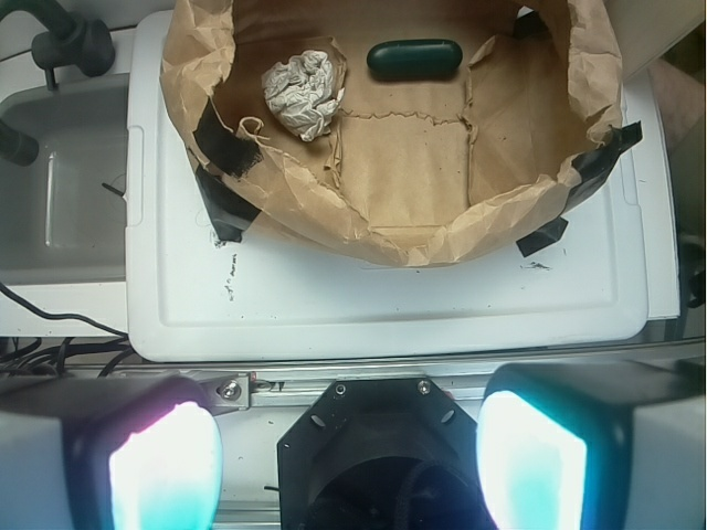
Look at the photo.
Along its longest axis, the pickle seen at (413,59) measures 3 inches.
For the pickle seen at (413,59), the width is 1 inch.
The range from the camera to the crumpled whitish paper ball seen at (302,92) is 10 inches.
